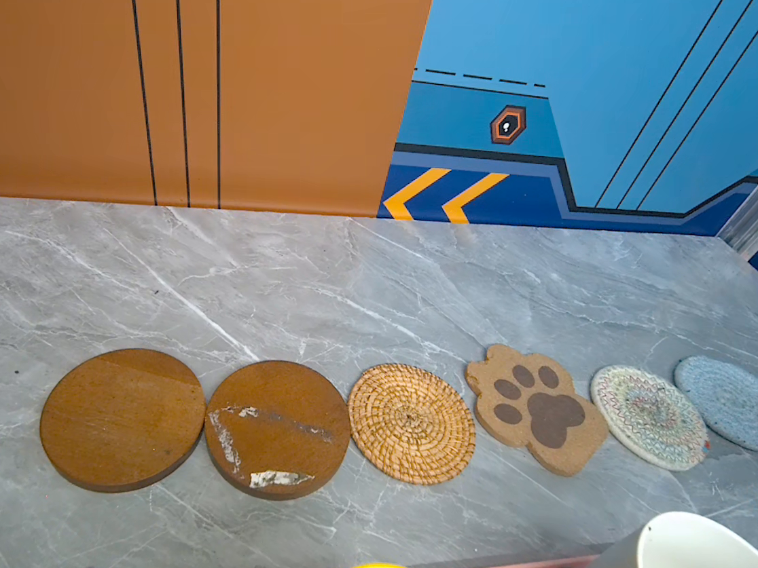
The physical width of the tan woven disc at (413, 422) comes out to 10.6 cm.
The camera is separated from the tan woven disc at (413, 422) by 37.1 cm.
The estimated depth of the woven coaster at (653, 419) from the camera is 41.4 cm.
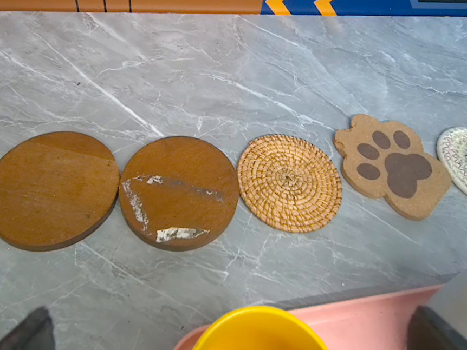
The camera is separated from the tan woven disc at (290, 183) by 36.1 cm.
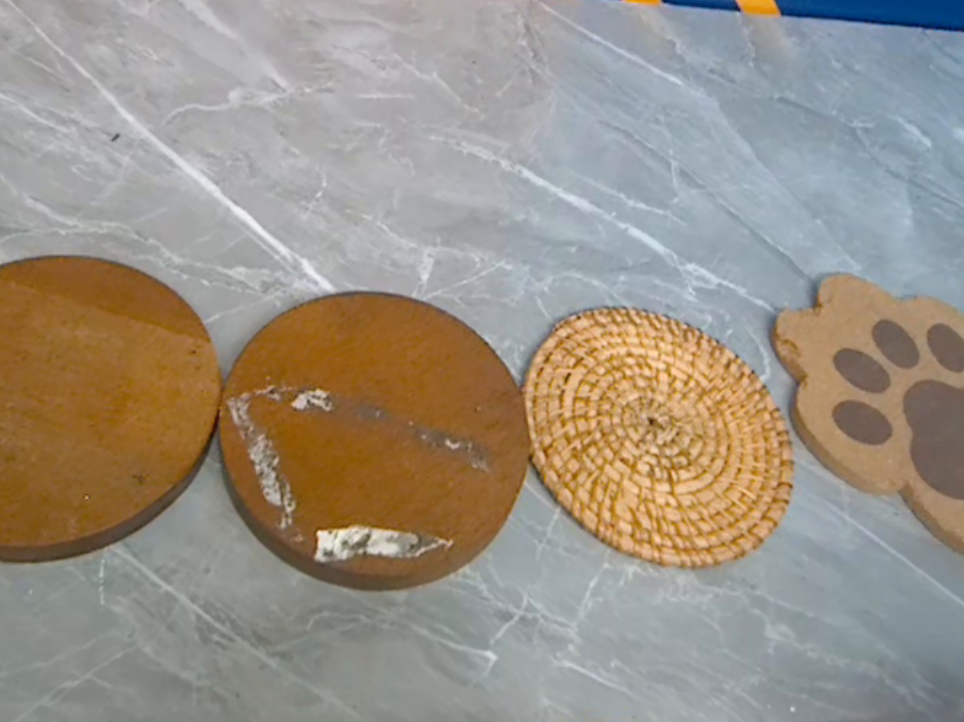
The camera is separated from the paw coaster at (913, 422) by 39.7 cm.
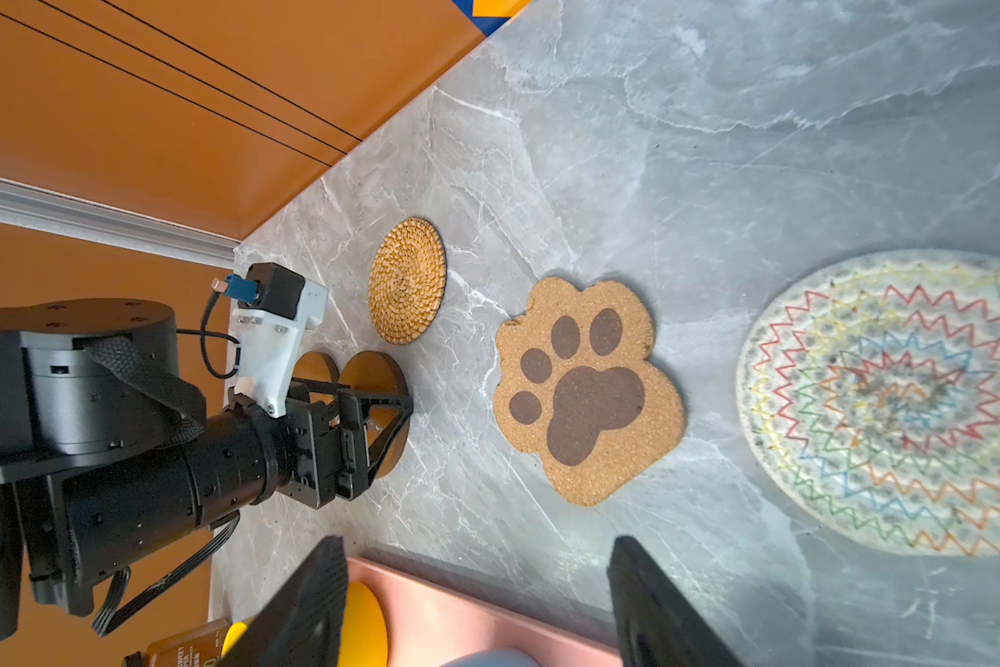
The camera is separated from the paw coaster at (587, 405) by 23.2 cm.
